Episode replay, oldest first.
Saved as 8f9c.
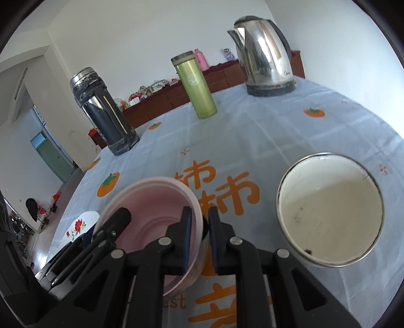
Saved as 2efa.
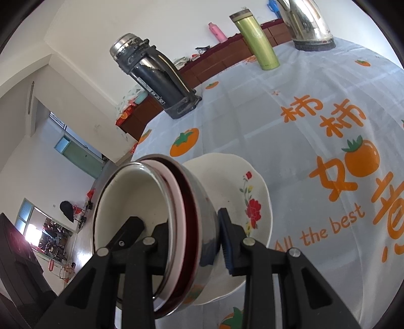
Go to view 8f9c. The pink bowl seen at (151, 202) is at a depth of 16.0 cm.
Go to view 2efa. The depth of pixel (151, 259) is 6.9 cm.
